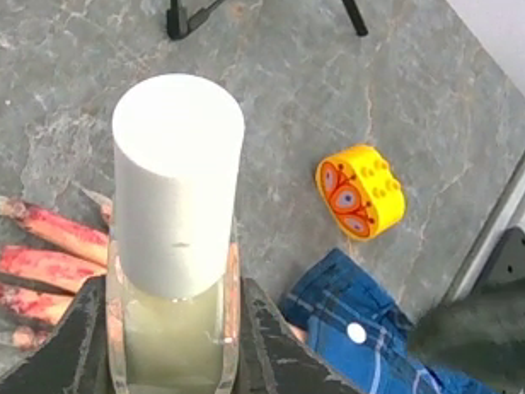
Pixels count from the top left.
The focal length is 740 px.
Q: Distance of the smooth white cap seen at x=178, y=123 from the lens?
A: 8.6cm.
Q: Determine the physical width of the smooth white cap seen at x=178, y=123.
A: 1.5cm.
